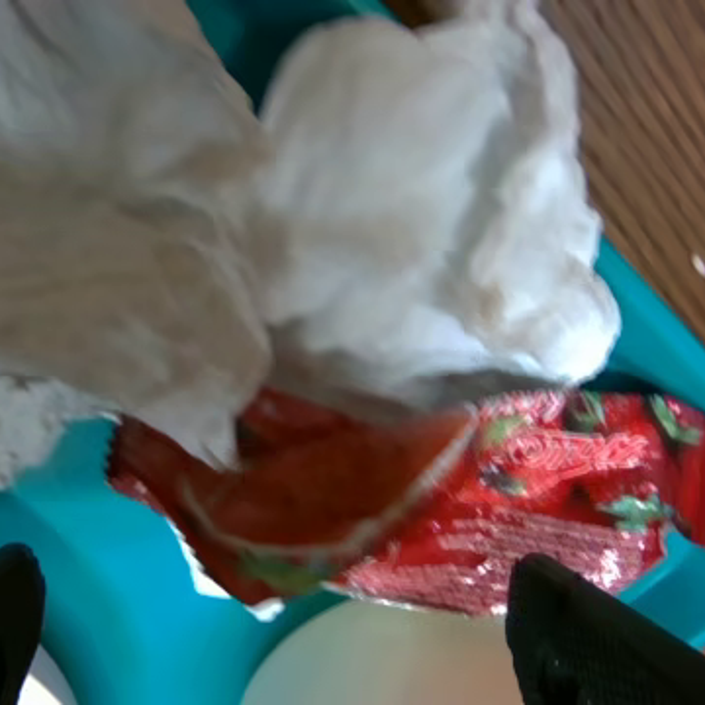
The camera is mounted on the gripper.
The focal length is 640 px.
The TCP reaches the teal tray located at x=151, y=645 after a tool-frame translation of 3.3 centimetres to the left, 7.4 centimetres down and 4.8 centimetres forward.
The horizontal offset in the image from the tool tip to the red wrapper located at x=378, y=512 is 1.9 centimetres to the right.
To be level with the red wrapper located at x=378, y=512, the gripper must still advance 1.8 centimetres.
